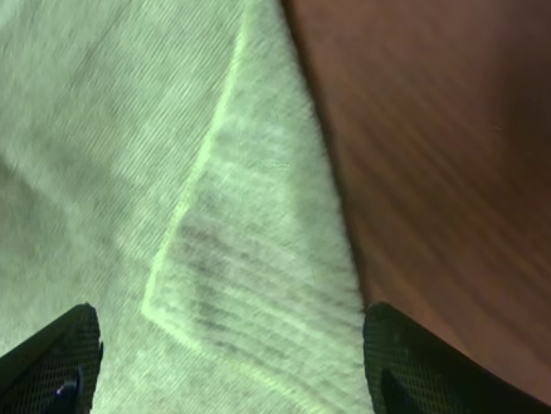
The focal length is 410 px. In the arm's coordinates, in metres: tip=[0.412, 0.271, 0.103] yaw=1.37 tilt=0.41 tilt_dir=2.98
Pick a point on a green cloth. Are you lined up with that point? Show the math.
Green cloth: at (83, 164)
Where the gripper would land: (231, 251)
Gap right in the image ≈ -0.074 m
Gap up in the image ≈ 0.043 m
Image right, in the arm's axes = (cos(yaw), sin(yaw)) = (cos(1.37), sin(1.37)) = (0.199, 0.980)
Image up, in the arm's axes = (-sin(yaw), cos(yaw)) = (-0.980, 0.199)
Move = gap right · image right + gap up · image up = -0.074 · (0.199, 0.980) + 0.043 · (-0.980, 0.199) = (-0.057, -0.064) m
New position = tip + move = (0.412, 0.271) + (-0.057, -0.064) = (0.355, 0.207) m
Distance to move = √((-0.057)² + (-0.064)²) = 0.086 m
Lined up (within 0.02 m)? 0.086 ≥ 0.02, so no
